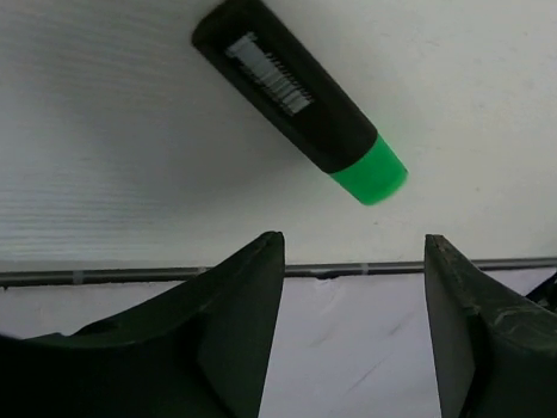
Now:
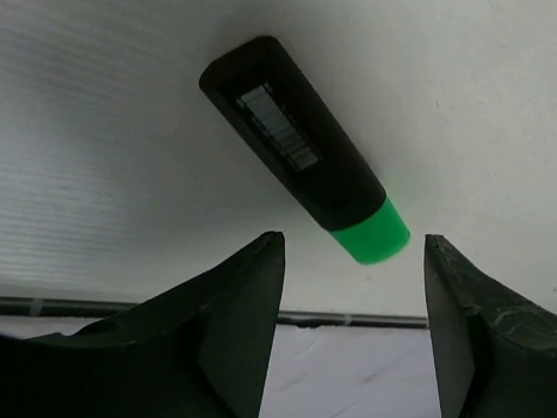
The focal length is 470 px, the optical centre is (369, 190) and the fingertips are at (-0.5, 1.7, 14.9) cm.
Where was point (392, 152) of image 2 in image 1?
[378, 91]
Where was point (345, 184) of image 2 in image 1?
[336, 123]
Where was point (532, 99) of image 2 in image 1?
[504, 25]
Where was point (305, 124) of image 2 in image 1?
[292, 69]
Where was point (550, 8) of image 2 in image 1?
out of view
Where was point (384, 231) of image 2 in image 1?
[381, 169]
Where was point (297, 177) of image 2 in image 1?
[291, 120]
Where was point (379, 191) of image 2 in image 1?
[370, 129]
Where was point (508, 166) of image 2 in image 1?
[493, 96]
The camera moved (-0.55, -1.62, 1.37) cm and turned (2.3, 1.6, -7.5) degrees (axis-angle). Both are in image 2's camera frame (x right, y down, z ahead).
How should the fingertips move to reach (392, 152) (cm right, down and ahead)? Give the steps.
Match in image 1: (378, 91)
Lens distortion: small
Corrected for the turn = (378, 91) rotated by (-2.3, -1.6, 7.5) degrees = (376, 112)
Parallax in y = 112 - 152 = -40 px
Pixels from centre = 112 - 190 = -78 px
Depth = (focal length * move down - pixels from centre * move ahead) / parallax = (470 * (-1.62) - (-78) * 1.37) / (-40) = (-761.4 - (-106.86)) / (-40) = -654.54 / (-40) = 16.4 cm
Right of the camera = (x - centre x) * depth / focal length = (392 - 369) * 16.4 / 470 = 0.8 cm
Down from the camera = (y - centre y) * depth / focal length = (152 - 190) * 16.4 / 470 = -1.3 cm
Offset = (right, down, depth) - fingertips = (0.8, -1.3, 16.4) - (-0.5, 1.7, 14.9) = (1.3, -3.0, 1.5) cm
Between the fingers? no
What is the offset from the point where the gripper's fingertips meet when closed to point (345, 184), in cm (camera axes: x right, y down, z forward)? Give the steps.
Match in image 1: (336, 123)
Lens distortion: small
Corrected for the turn = (336, 123) rotated by (-2.3, -1.6, 7.5) degrees = (331, 137)
Parallax in y = 137 - 184 = -47 px
Pixels from centre = 137 - 190 = -53 px
Depth = (focal length * move down - pixels from centre * move ahead) / parallax = (470 * (-1.62) - (-53) * 1.37) / (-47) = (-761.4 - (-72.61)) / (-47) = -688.79 / (-47) = 14.7 cm
Right of the camera = (x - centre x) * depth / focal length = (345 - 369) * 14.7 / 470 = -0.8 cm
Down from the camera = (y - centre y) * depth / focal length = (184 - 190) * 14.7 / 470 = -0.2 cm
Offset = (right, down, depth) - fingertips = (-0.8, -0.2, 14.7) - (-0.5, 1.7, 14.9) = (-0.3, -1.9, -0.2) cm
Between the fingers? maybe
